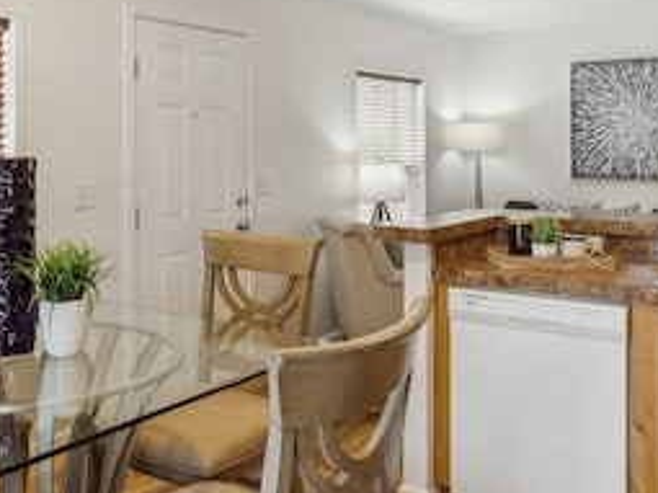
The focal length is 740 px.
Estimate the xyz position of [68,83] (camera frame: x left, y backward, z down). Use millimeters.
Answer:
(1153, -3068, -715)

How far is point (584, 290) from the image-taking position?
251 cm

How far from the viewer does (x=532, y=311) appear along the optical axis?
8.55 ft

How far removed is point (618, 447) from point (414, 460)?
705 mm

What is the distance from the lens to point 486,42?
21.5 ft

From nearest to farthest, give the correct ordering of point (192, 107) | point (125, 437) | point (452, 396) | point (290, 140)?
point (125, 437) < point (452, 396) < point (192, 107) < point (290, 140)

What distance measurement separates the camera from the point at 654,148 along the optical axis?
5.95 meters

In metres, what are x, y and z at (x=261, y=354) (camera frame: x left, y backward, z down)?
(0.19, -2.05, 0.28)

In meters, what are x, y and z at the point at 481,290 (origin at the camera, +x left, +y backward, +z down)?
(-0.51, -2.69, 0.13)

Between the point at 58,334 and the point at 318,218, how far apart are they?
115 inches

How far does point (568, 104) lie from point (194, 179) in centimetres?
374

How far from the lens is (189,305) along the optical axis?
3.81 metres

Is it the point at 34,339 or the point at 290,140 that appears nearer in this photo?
the point at 34,339

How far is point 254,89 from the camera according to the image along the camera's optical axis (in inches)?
164

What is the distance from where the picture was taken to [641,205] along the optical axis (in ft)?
19.9

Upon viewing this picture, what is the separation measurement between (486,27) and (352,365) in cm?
561

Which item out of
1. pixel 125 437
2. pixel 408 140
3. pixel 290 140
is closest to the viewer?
pixel 125 437

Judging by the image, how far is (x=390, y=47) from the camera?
5.53m

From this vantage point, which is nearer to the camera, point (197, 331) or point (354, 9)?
point (197, 331)

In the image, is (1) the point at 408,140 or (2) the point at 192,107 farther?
(1) the point at 408,140

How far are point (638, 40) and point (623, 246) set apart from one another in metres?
3.54

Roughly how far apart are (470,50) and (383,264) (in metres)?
3.02

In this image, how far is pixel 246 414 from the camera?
2.20 m
